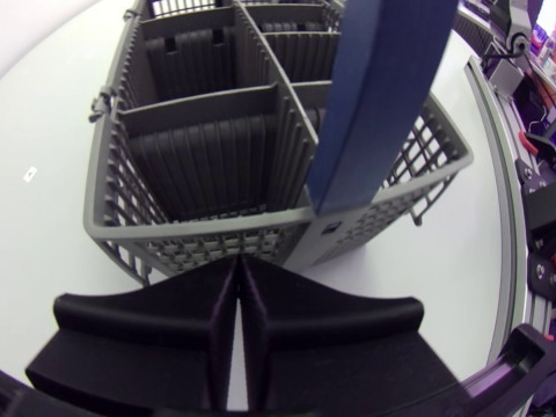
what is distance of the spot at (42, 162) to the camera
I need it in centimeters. Roughly 19.2 cm.
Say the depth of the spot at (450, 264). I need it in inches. Roughly 7.8 in.
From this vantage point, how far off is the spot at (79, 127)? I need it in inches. Roughly 8.5 in.
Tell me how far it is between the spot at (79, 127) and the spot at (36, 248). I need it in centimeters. Roughly 14.1 cm.
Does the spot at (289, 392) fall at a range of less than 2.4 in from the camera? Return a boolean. True
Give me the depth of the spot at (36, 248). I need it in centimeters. Roughly 15.6 cm.
